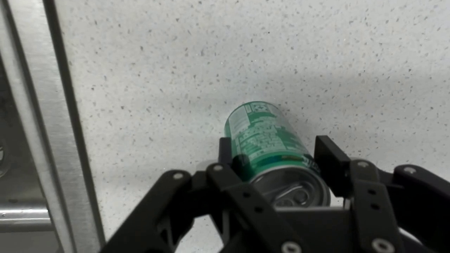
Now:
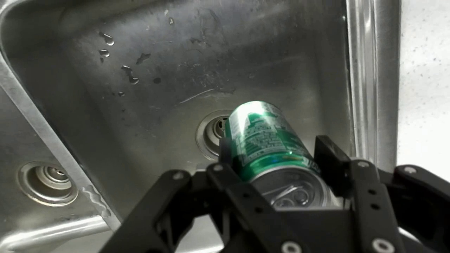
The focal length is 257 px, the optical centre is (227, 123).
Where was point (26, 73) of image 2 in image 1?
out of view
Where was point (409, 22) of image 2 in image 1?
[77, 49]
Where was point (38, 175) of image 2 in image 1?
out of view
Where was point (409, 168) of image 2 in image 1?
on the gripper
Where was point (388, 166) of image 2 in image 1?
[90, 230]
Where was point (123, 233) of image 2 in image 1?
on the gripper
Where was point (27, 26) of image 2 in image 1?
out of view
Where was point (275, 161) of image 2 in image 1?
moved
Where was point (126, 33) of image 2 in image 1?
out of view
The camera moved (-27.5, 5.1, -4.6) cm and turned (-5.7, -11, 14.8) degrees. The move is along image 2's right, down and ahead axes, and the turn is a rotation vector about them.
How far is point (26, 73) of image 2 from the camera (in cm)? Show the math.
In image 1: out of view, so can't triangulate
Depth ≈ 29.9 cm
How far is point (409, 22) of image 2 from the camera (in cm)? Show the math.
In image 1: (77, 49)
Lens distortion: small
Without the rotation = (77, 49) rotated by (5.7, 11, -14.8) degrees = (118, 62)
Shift in x = 118 − 409 = -291 px
Pixels from centre = 118 − 227 = -109 px
Depth = (focal length × move right − pixels from centre × move ahead) / shift = (257 × (-27.5) − (-109) × (-4.6)) / (-291) = (-7067.5 − 501.4) / (-291) = -7568.9 / (-291) = 26.0 cm
